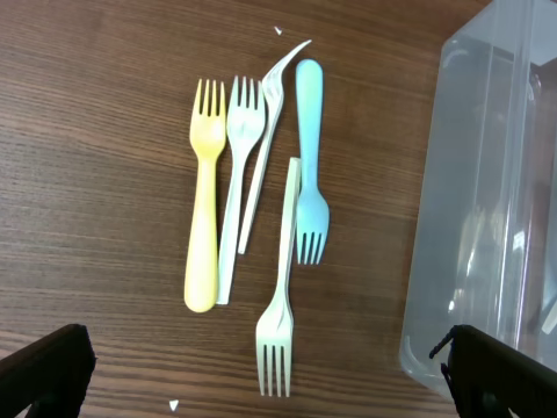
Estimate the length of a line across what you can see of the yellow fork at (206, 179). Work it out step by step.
Actual size: about 16.0 cm
Opposite edges: (201, 311), (210, 88)
Size in the image = sqrt((210 - 201)^2 + (311 - 88)^2) = 223 px
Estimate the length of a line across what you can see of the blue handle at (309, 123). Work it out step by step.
Actual size: about 10.0 cm
Opposite edges: (309, 59), (309, 186)
Size in the image = 186 - 59 = 127 px
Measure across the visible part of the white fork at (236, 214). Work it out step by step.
Actual size: about 16.4 cm
Opposite edges: (228, 302), (250, 80)
Size in the image = sqrt((250 - 228)^2 + (302 - 80)^2) = 223 px
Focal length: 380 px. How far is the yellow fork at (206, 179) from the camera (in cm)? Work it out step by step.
Depth = focal length * actual size / size in the image = 380 * 16.0 / 223 = 27.3 cm
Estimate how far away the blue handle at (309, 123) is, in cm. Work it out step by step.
Depth = focal length * actual size / size in the image = 380 * 10.0 / 127 = 29.9 cm
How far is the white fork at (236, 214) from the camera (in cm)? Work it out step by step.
Depth = focal length * actual size / size in the image = 380 * 16.4 / 223 = 27.9 cm
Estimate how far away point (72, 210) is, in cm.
24.3
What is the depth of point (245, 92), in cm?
27.9
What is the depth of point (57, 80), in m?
0.250
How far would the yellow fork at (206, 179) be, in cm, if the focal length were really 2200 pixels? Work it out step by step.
Depth = focal length * actual size / size in the image = 2200 * 16.0 / 223 = 157.8 cm
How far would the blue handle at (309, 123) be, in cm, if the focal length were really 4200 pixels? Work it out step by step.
Depth = focal length * actual size / size in the image = 4200 * 10.0 / 127 = 330.7 cm
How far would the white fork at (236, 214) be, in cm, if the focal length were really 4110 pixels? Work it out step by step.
Depth = focal length * actual size / size in the image = 4110 * 16.4 / 223 = 302.3 cm
